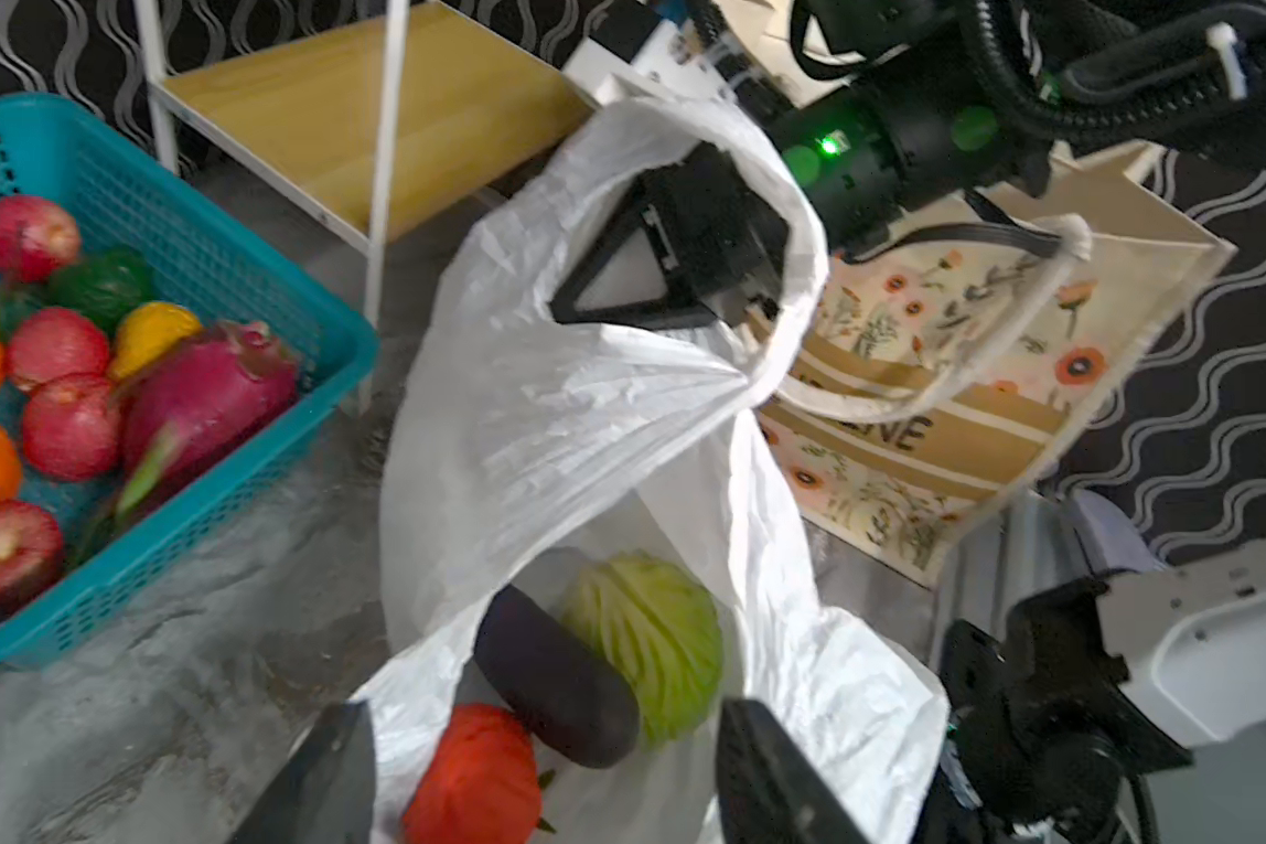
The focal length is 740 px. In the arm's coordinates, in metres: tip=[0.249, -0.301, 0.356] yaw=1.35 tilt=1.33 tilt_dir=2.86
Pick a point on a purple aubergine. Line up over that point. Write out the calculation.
Purple aubergine: at (553, 679)
Spot straight below the gripper: below the image
Offset right in the image ≈ 0.064 m
Offset up in the image ≈ 0.129 m
Image right, in the arm's axes = (cos(yaw), sin(yaw)) = (cos(1.35), sin(1.35)) = (0.219, 0.976)
Image up, in the arm's axes = (-sin(yaw), cos(yaw)) = (-0.976, 0.219)
Move = offset right · image right + offset up · image up = 0.064 · (0.219, 0.976) + 0.129 · (-0.976, 0.219) = (-0.112, 0.091) m
Target = tip + move = (0.249, -0.301) + (-0.112, 0.091) = (0.137, -0.210) m
Length of the move = √((-0.112)² + 0.091²) = 0.144 m
Lined up before moving (within 0.02 m)? 0.144 ≥ 0.02, so no
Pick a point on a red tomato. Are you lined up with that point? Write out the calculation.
Red tomato: at (473, 792)
Spot straight below the gripper: below the image
Offset right in the image ≈ 0.031 m
Offset up in the image ≈ 0.086 m
Image right, in the arm's axes = (cos(yaw), sin(yaw)) = (cos(1.35), sin(1.35)) = (0.219, 0.976)
Image up, in the arm's axes = (-sin(yaw), cos(yaw)) = (-0.976, 0.219)
Move = offset right · image right + offset up · image up = 0.031 · (0.219, 0.976) + 0.086 · (-0.976, 0.219) = (-0.077, 0.049) m
Target = tip + move = (0.249, -0.301) + (-0.077, 0.049) = (0.172, -0.252) m
Length of the move = √((-0.077)² + 0.049²) = 0.091 m
Lined up (within 0.02 m)? 0.091 ≥ 0.02, so no
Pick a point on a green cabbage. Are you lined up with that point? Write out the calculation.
Green cabbage: at (656, 629)
Spot straight below the gripper: below the image
Offset right in the image ≈ 0.126 m
Offset up in the image ≈ 0.165 m
Image right, in the arm's axes = (cos(yaw), sin(yaw)) = (cos(1.35), sin(1.35)) = (0.219, 0.976)
Image up, in the arm's axes = (-sin(yaw), cos(yaw)) = (-0.976, 0.219)
Move = offset right · image right + offset up · image up = 0.126 · (0.219, 0.976) + 0.165 · (-0.976, 0.219) = (-0.133, 0.159) m
Target = tip + move = (0.249, -0.301) + (-0.133, 0.159) = (0.116, -0.142) m
Length of the move = √((-0.133)² + 0.159²) = 0.207 m
Lined up (within 0.02 m)? 0.207 ≥ 0.02, so no
